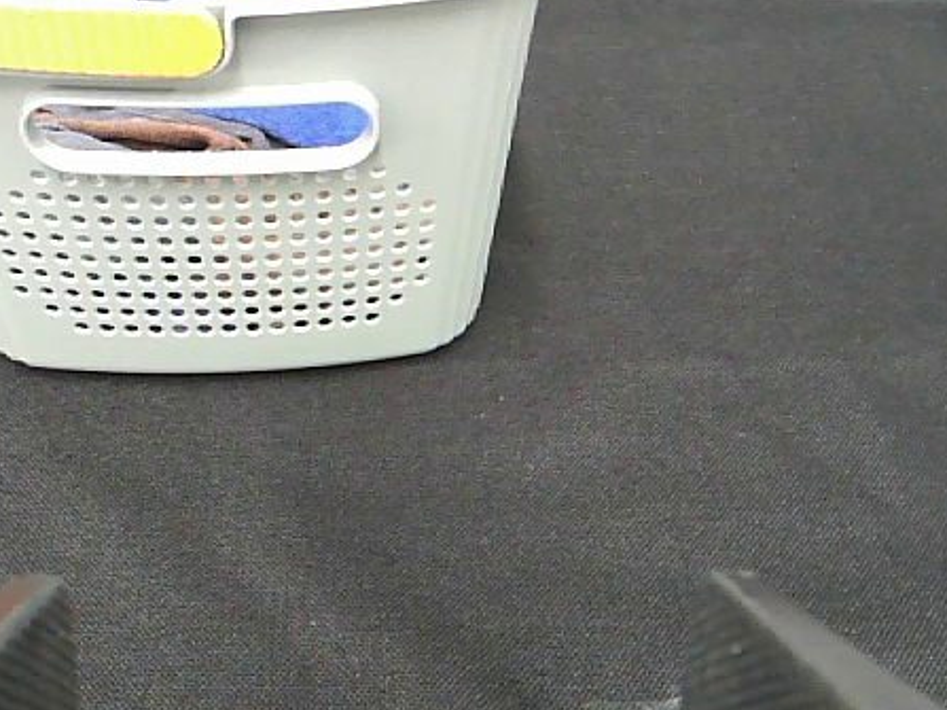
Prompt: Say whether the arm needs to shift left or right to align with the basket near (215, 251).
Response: Left

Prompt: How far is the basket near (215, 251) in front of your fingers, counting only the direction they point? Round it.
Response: About 12 inches

